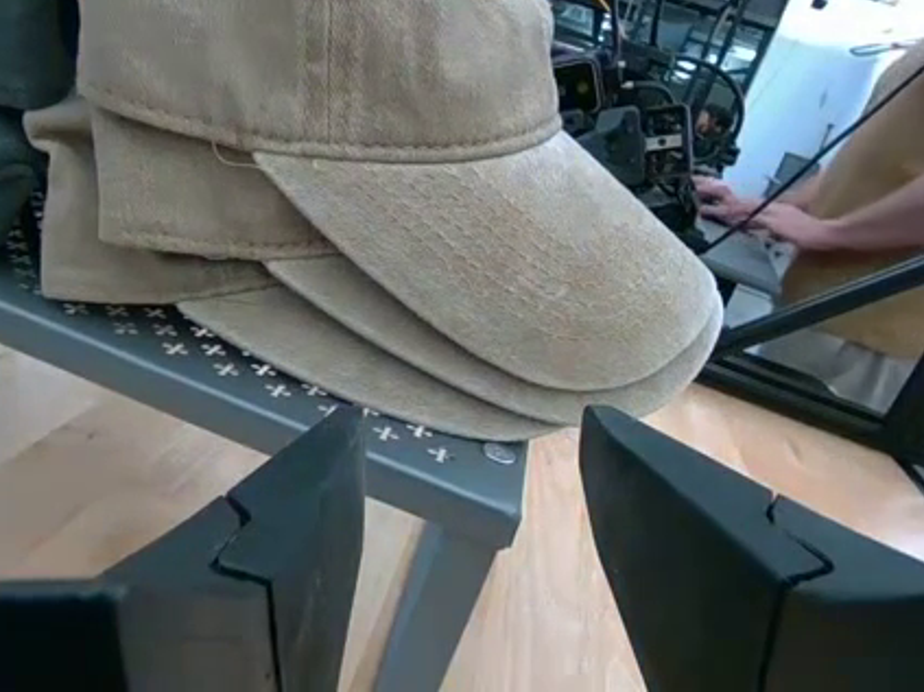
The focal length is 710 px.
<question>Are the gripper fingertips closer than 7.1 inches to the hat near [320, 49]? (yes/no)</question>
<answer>Yes</answer>
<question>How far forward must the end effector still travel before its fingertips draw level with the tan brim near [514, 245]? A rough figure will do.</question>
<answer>10 centimetres</answer>
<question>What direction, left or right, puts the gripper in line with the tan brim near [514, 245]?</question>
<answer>Right</answer>
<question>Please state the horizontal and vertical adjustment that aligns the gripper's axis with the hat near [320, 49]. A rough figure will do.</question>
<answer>Left by 3 centimetres, up by 6 centimetres</answer>
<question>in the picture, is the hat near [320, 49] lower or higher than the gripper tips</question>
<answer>Higher</answer>
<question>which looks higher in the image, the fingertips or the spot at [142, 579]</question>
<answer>The fingertips</answer>
